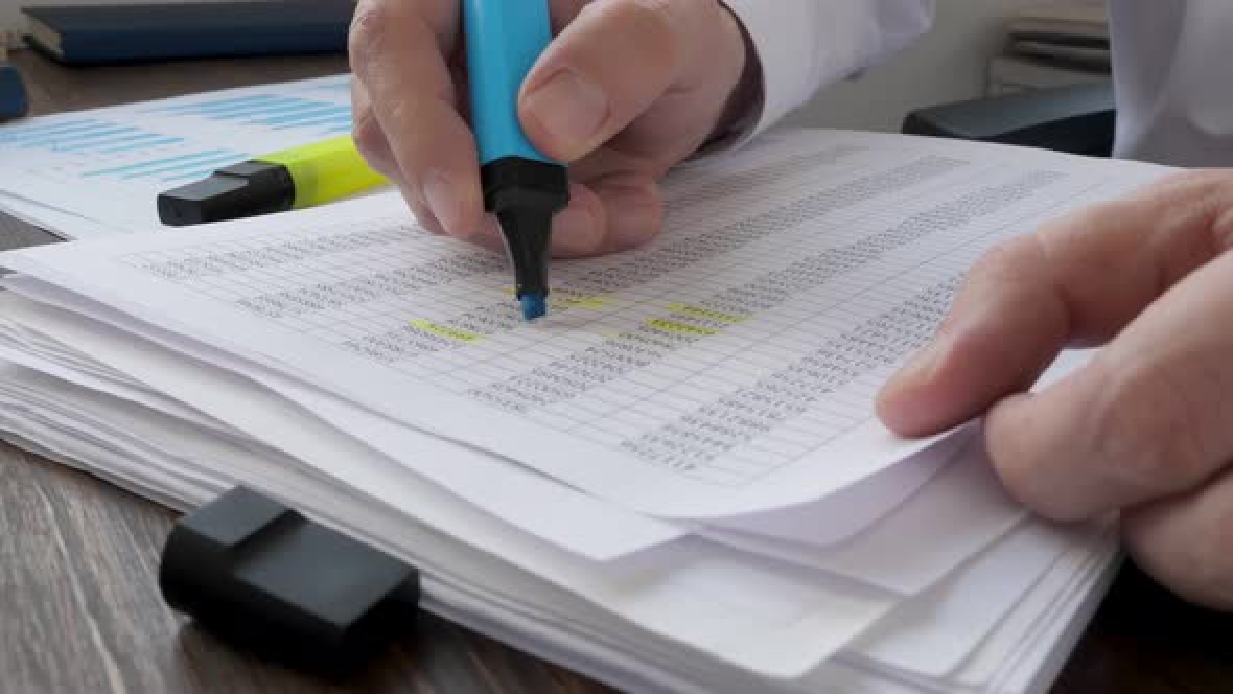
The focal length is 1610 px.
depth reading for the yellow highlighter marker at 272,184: 41.3 cm
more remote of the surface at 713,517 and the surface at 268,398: the surface at 268,398
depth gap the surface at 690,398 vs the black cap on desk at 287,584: 3.9 cm
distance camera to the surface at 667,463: 26.2 cm
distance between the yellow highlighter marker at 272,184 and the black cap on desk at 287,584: 19.0 cm
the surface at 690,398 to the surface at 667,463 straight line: 2.4 cm
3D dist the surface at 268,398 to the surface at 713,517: 8.9 cm
